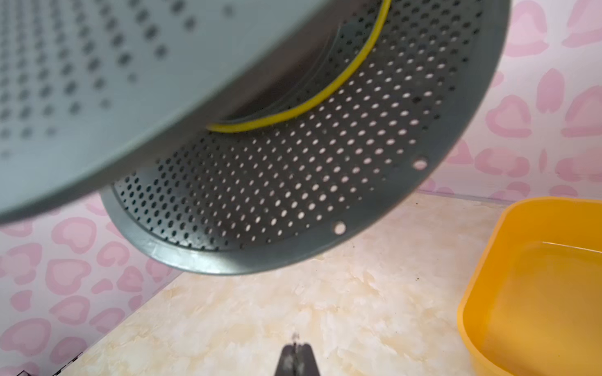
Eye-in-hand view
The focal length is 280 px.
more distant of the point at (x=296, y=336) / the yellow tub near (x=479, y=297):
The point at (x=296, y=336).
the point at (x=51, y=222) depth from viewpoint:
51 cm.
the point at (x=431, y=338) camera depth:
32 cm.
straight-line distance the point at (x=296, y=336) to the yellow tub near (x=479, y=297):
23 cm.
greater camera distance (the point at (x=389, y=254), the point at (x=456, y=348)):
The point at (x=389, y=254).
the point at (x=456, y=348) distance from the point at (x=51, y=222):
69 cm.
